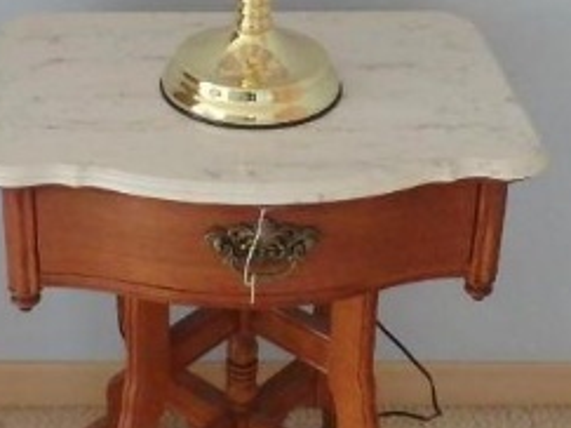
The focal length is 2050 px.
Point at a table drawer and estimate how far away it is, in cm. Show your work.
Position in the image: (207, 278)
Edges: (10, 245), (499, 236)
Apparent span = √((499 − 10)² + (245 − 236)²) = 489 px
True span ≈ 44.6 cm
Depth = focal length × true span ÷ apparent span = 2050 × 44.6 ÷ 489 = 187.0 cm
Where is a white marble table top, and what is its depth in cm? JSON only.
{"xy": [172, 154], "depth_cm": 183.9}
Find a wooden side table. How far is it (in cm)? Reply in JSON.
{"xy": [245, 252], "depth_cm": 183.9}
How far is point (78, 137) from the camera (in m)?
1.865
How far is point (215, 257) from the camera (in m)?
1.850
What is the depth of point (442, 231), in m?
1.908
